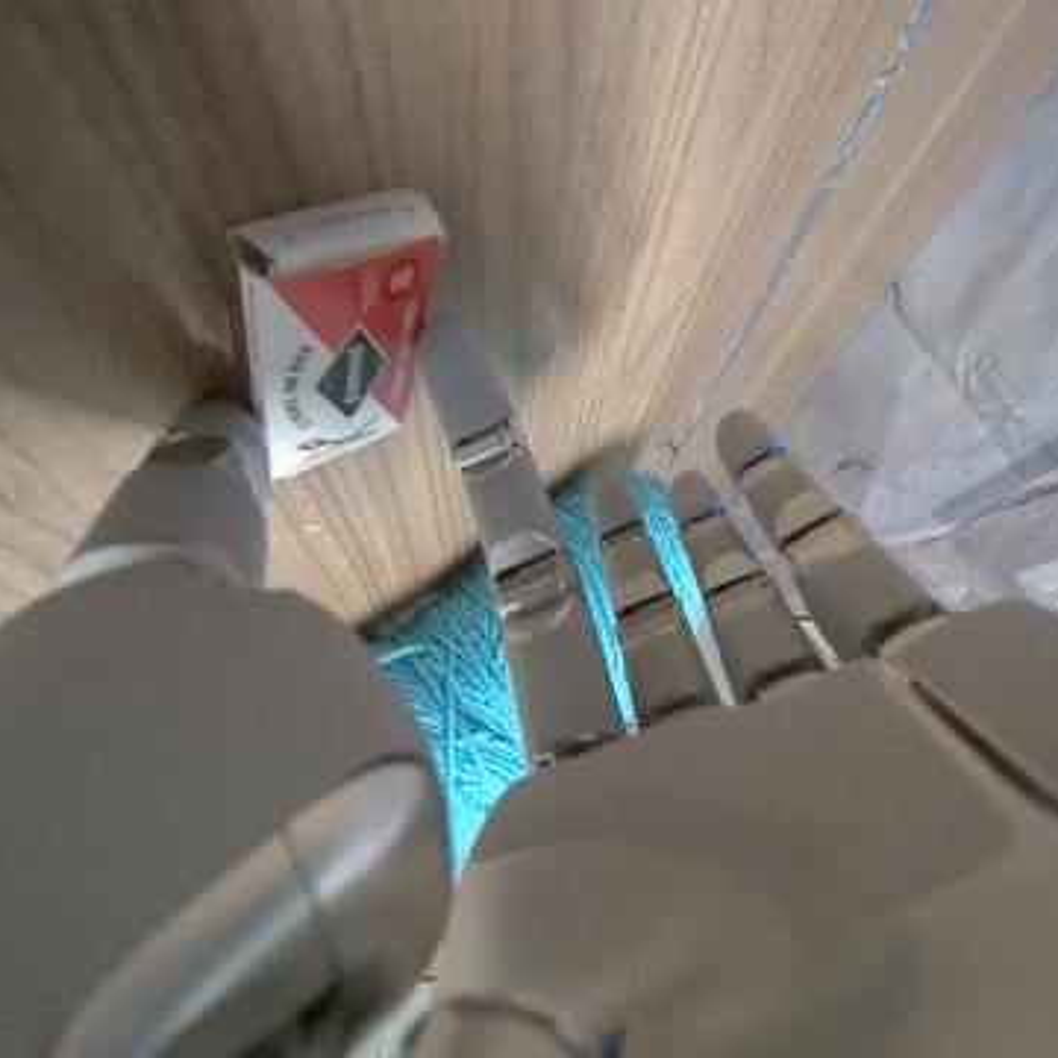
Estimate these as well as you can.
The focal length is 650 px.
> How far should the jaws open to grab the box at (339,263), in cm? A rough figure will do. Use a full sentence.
The width of the box at (339,263) is 3 centimeters.
